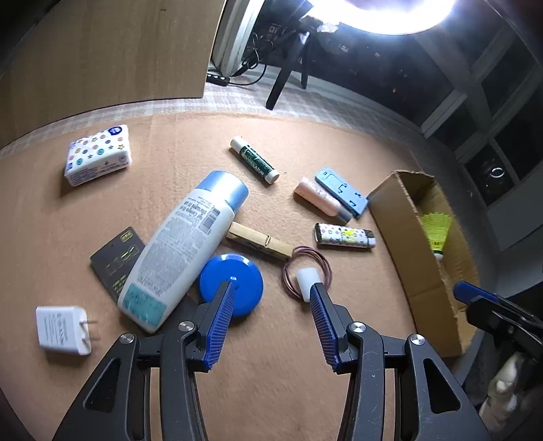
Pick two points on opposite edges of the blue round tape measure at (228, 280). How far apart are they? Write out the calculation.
Physical span ≈ 4.8 cm
Opposite edges: (204, 268), (260, 298)
Apparent span = √((260 - 204)² + (298 - 268)²) = 64 px
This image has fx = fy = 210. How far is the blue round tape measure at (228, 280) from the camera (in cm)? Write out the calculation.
Distance = focal length × physical span / apparent span = 210 × 4.8 / 64 = 15.8 cm
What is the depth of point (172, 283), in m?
0.127
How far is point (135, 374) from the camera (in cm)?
4.9
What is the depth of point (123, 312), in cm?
12.1
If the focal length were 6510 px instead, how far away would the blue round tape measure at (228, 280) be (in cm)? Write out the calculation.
Distance = focal length × physical span / apparent span = 6510 × 4.8 / 64 = 488.2 cm
